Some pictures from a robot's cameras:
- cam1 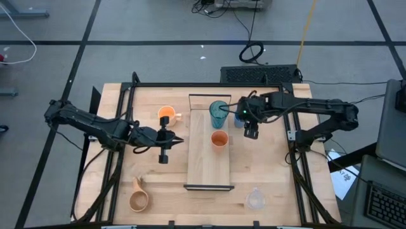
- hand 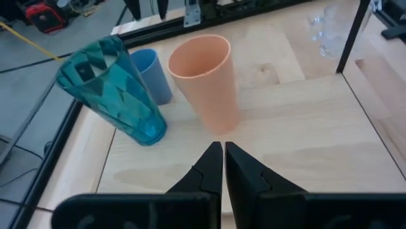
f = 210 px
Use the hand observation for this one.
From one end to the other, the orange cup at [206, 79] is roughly 13.1 centimetres.
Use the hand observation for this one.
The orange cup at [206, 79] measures 6.8 centimetres across.
